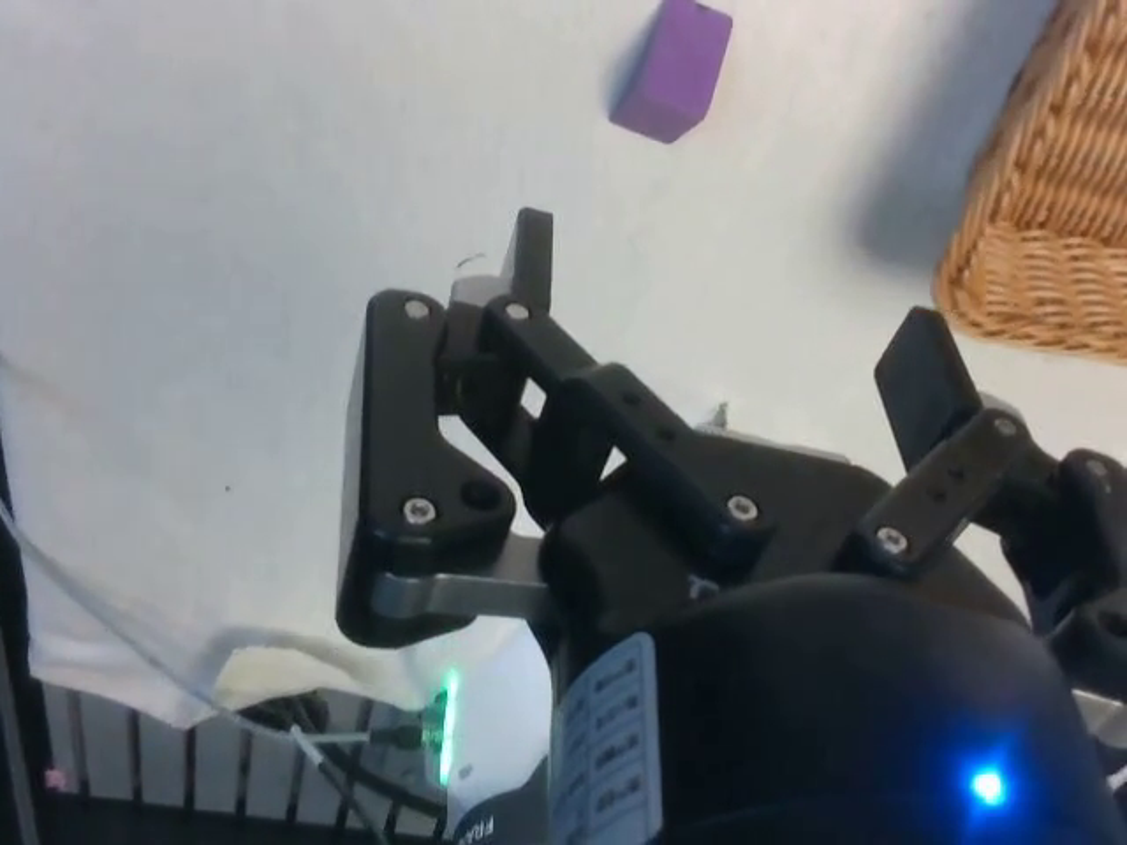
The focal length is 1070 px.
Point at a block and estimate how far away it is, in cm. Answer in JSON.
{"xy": [666, 97], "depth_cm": 41.9}
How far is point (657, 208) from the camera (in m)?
0.486
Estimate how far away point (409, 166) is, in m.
0.474
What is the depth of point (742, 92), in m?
0.448
